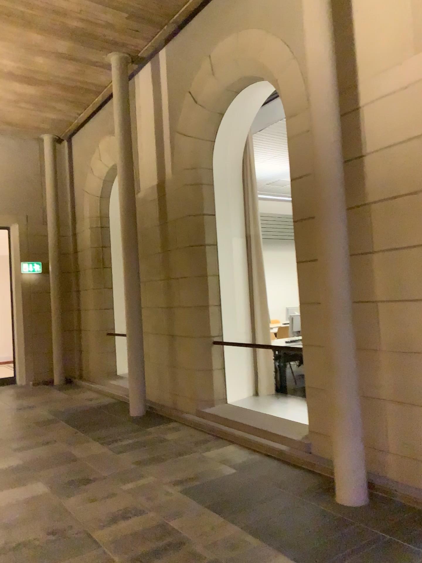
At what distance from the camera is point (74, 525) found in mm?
3109

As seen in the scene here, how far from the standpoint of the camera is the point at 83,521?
316 centimetres

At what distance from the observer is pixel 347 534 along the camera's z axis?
9.22ft

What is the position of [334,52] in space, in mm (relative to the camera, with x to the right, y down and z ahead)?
(887, -1590, 3346)

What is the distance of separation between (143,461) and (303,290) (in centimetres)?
212

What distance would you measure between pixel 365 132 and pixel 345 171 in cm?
33

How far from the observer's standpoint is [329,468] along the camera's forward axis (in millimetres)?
3605

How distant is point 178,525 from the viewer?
119 inches

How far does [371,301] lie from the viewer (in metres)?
3.69

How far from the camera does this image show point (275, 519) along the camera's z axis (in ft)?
9.94

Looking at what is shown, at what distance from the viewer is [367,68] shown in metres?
3.68

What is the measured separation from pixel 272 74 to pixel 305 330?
256 cm

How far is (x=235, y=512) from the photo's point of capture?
315 cm

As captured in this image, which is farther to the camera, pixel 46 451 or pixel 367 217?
pixel 46 451

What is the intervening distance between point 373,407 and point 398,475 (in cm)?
51

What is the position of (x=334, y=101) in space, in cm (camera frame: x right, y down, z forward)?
(88, -123, 331)

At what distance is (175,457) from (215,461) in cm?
41

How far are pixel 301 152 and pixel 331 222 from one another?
1248 millimetres

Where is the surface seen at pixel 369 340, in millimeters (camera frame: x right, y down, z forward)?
(1271, 523, 3736)
